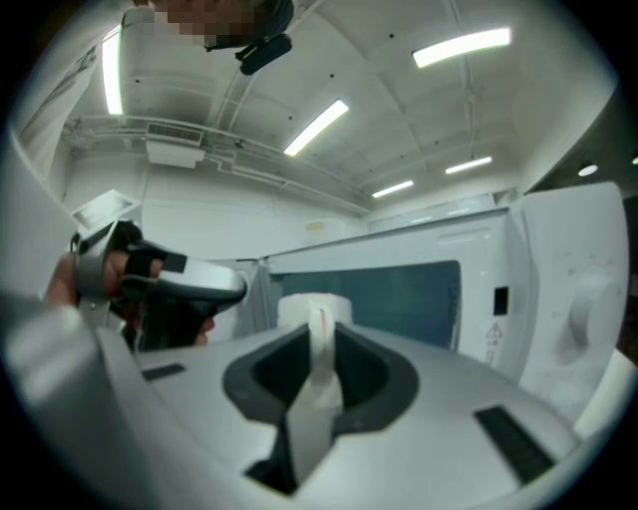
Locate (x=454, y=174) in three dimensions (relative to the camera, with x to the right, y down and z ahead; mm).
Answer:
(4147, -2403, 3488)

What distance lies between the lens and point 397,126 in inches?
98.35

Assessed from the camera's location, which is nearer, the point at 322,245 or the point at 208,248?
the point at 322,245

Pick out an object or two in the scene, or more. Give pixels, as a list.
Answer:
- knob (583, 298)
- cup (312, 303)

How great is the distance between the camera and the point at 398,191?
4.96 meters

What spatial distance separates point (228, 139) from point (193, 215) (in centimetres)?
158.4

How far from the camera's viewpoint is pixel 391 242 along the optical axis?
125mm

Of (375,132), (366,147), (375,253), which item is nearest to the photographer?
(375,253)

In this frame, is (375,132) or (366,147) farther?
(366,147)

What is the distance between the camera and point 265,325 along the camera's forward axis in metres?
0.25

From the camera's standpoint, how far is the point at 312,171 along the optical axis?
393.8 centimetres

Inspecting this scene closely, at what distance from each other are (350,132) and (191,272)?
12.620 ft

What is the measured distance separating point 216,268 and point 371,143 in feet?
13.91

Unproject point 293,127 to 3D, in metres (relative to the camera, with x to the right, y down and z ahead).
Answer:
(-0.572, -2.531, 2.512)

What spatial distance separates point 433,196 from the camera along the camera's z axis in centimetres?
405.5

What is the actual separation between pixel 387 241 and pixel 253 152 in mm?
3581

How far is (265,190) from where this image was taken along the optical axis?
3.31 m

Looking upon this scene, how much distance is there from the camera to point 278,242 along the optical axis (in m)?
3.32
